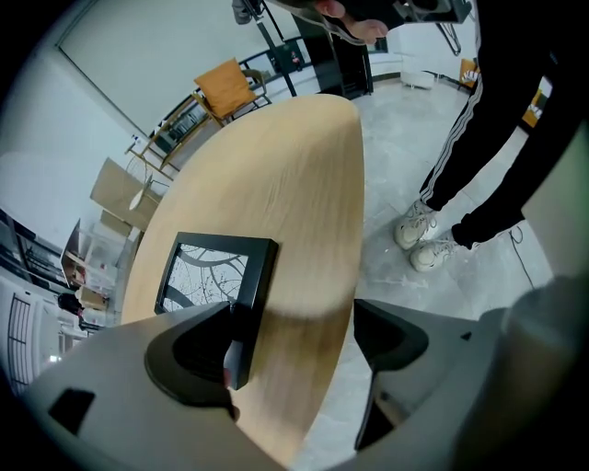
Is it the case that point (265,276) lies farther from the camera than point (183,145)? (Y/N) N
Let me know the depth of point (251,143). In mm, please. 212 mm
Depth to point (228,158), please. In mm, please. 221 mm
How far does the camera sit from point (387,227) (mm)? 491 mm
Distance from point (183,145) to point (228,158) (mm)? 1189 mm
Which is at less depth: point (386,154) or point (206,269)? Point (206,269)
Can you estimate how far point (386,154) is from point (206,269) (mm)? 893 mm
